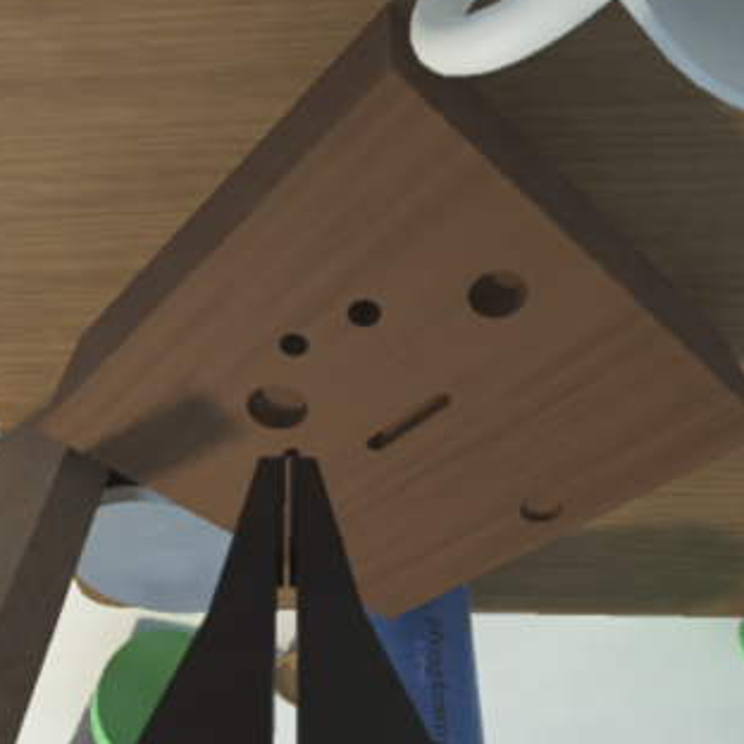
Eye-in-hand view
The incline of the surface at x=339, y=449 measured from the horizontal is 0 deg.
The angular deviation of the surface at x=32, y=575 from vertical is 0 deg.
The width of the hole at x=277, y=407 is 2 centimeters.
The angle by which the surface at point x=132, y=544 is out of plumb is 90 deg.
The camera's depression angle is 47 deg.
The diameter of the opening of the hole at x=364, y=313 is 1 centimeter.
